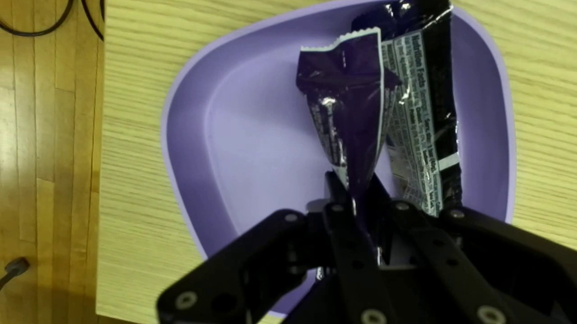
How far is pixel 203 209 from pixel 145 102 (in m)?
0.07

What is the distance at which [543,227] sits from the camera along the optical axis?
0.716 feet

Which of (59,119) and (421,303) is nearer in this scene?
(421,303)

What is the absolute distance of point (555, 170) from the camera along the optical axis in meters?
0.20

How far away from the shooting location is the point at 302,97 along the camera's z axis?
195 mm

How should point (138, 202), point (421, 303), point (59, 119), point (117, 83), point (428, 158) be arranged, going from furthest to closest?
point (59, 119) → point (138, 202) → point (117, 83) → point (428, 158) → point (421, 303)

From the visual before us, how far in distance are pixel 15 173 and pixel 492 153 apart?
134.1 cm

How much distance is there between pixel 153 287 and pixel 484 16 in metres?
0.28

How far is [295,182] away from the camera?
215mm

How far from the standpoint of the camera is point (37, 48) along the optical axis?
92.1cm

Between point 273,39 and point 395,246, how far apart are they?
12.1 centimetres

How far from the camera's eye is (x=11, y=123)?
39.63 inches

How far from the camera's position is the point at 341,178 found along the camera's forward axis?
147mm

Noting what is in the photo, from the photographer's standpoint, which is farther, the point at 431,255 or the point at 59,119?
the point at 59,119

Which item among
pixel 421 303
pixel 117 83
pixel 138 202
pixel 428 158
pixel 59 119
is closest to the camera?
pixel 421 303

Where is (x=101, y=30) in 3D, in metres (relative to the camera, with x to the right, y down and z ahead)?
(-0.515, -0.347, 0.893)

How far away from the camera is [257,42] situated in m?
0.17

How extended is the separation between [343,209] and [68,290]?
4.849ft

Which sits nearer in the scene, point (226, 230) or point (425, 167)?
point (425, 167)

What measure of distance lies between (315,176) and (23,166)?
47.89 inches

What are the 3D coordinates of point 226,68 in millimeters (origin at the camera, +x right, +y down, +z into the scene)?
(-37, -51, 187)

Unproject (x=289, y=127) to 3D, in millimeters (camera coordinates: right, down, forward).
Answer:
(-1, -19, 202)

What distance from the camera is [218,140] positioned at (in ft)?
0.68
